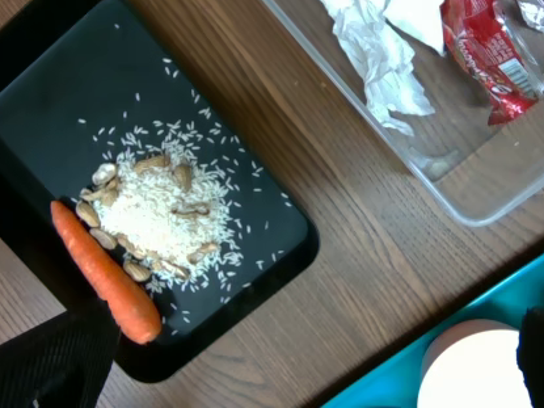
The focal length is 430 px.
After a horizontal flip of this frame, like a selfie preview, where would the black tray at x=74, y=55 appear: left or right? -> right
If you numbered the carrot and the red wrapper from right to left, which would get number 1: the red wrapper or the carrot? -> the red wrapper
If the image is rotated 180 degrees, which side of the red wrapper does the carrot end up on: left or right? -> right
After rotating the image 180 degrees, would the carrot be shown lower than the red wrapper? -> no
